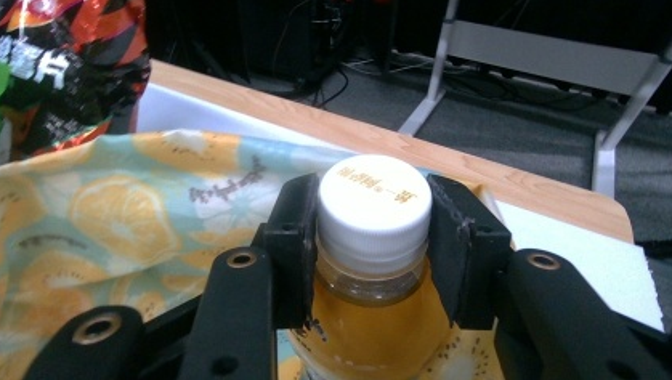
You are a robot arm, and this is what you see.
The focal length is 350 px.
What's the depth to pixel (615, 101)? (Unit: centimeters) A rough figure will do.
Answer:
about 172 cm
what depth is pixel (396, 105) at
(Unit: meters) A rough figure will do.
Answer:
about 1.69 m
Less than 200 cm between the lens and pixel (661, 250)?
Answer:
yes
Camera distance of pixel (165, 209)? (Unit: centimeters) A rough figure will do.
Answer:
about 15 cm
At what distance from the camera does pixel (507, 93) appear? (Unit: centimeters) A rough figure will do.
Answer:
about 178 cm
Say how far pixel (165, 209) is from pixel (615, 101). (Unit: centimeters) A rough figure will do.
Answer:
about 219 cm
